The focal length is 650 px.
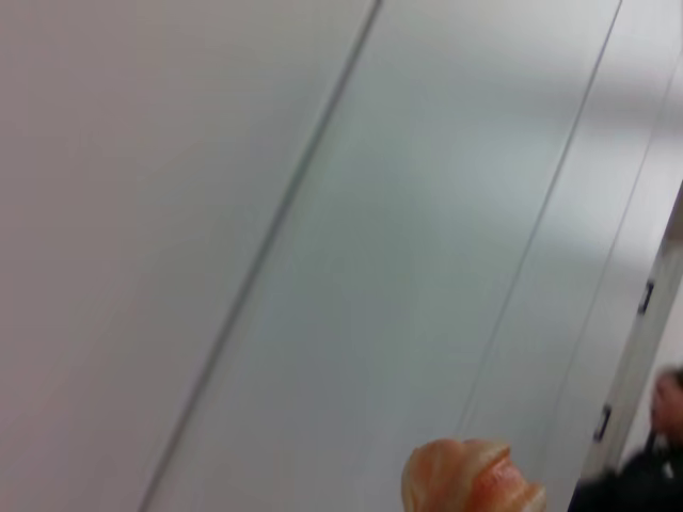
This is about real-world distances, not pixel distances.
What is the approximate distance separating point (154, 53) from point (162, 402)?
16.1cm

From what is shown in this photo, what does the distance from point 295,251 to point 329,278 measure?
0.04 meters

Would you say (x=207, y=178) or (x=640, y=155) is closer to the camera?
(x=207, y=178)

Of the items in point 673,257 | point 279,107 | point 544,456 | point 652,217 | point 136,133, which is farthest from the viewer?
point 673,257

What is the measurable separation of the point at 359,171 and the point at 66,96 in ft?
0.63

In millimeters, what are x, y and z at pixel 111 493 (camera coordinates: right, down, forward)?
(-102, 108, 301)

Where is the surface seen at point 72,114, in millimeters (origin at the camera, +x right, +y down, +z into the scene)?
(-99, -55, 248)

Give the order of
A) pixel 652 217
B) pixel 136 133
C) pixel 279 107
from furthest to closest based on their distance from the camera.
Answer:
pixel 652 217 → pixel 279 107 → pixel 136 133

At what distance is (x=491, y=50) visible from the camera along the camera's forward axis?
49.4 centimetres

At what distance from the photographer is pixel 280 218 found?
1.149 ft

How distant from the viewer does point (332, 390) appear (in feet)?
1.41

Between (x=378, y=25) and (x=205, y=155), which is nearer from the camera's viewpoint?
(x=205, y=155)

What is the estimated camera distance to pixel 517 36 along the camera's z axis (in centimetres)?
52.3

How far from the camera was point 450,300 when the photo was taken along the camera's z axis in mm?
542

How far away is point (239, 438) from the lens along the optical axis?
1.201ft

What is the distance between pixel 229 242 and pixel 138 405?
0.09m

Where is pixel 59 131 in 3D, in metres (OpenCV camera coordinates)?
(-0.103, -0.048, 0.246)

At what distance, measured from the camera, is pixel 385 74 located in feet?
1.30

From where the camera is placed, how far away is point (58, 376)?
0.27 metres

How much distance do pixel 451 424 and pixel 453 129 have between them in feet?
0.92

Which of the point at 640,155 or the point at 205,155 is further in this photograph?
the point at 640,155

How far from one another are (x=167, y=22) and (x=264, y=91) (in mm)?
62

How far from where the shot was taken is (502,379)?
0.68 metres
